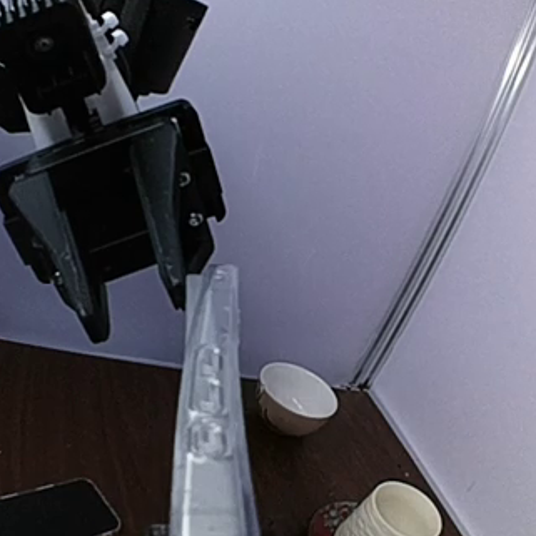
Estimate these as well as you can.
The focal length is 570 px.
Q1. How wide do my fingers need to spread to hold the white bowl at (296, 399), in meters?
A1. About 0.106 m across.

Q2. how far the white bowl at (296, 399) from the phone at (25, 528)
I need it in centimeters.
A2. Estimated: 41.8 cm.

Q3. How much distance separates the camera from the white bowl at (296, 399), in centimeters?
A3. Approximately 76.3 cm.

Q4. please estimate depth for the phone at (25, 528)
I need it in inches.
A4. Around 18.4 in.

